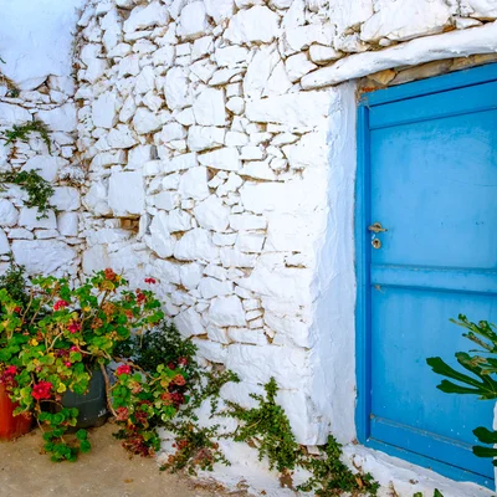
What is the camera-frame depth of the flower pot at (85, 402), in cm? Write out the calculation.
Opposite edges: (62, 404), (103, 376)
True size across the view ≈ 28.7 cm
Size in pixels = sqrt((103 - 62)^2 + (404 - 376)^2) = 50 px
Focal length ≈ 570 px
Depth = focal length * true size / size in pixels = 570 * 28.7 / 50 = 327.2 cm
